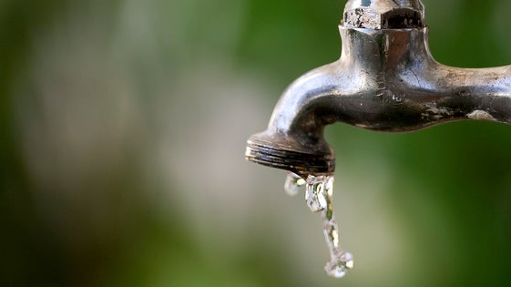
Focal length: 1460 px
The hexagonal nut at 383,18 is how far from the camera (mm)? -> 505 mm
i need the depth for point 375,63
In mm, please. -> 512 mm
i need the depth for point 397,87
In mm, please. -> 514 mm
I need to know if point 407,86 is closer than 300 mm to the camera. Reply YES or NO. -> NO
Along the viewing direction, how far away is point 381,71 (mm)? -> 512 mm
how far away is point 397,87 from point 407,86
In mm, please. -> 4 mm
